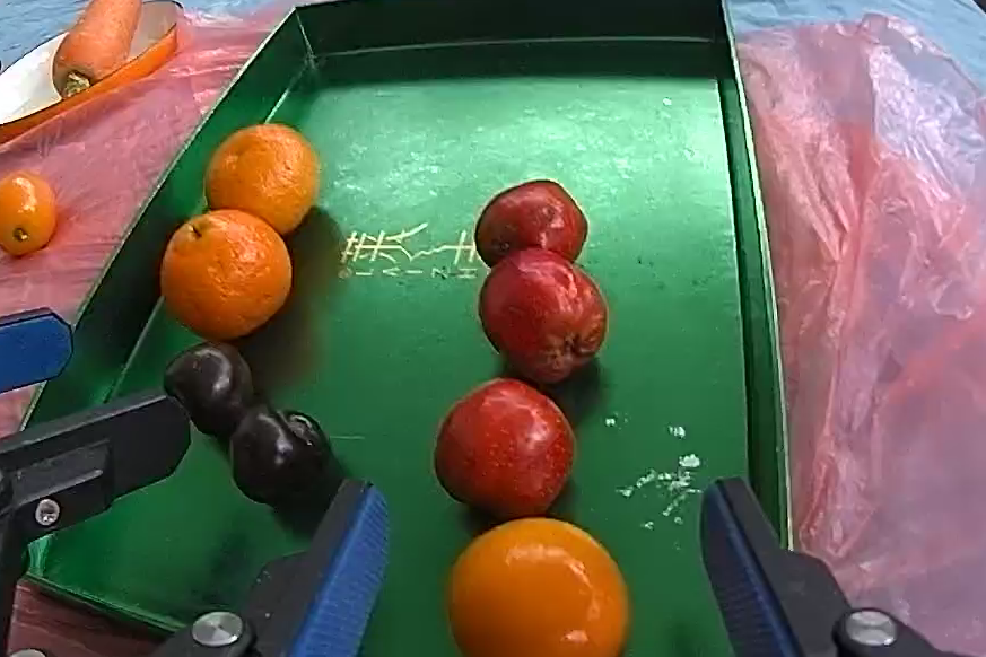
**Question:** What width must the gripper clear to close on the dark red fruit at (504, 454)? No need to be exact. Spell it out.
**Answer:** three centimetres

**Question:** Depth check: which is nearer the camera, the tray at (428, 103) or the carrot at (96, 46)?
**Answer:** the tray

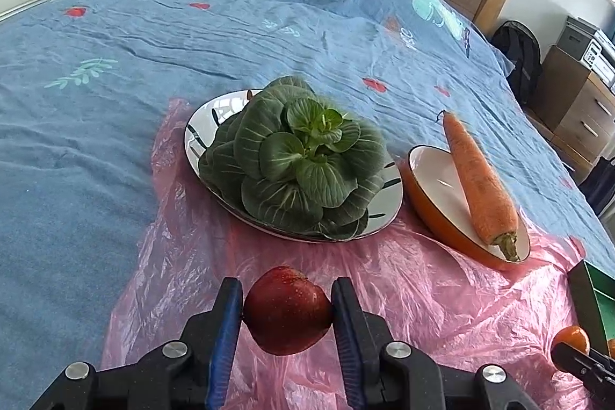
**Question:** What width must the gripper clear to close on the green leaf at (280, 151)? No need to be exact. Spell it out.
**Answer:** three centimetres

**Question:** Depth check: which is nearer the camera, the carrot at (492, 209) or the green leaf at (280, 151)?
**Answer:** the green leaf

